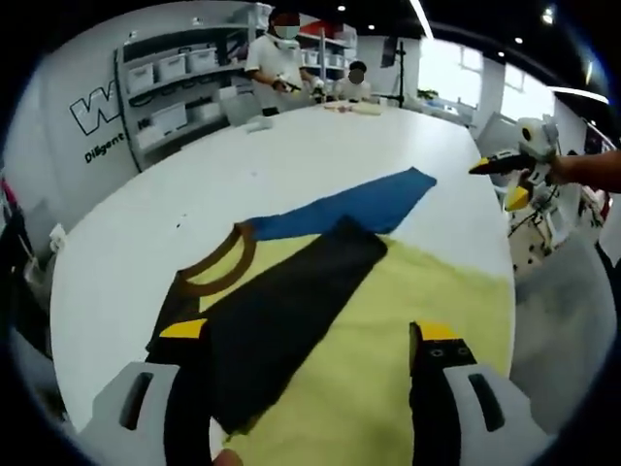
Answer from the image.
**Guess how far the surface at (291, 192) is from the lens.**
~40.3 cm

**how far away is the surface at (202, 148) from the camera in this shot**
~72.4 cm

**The surface at (343, 108) is how far from the camera?**
~120.6 cm

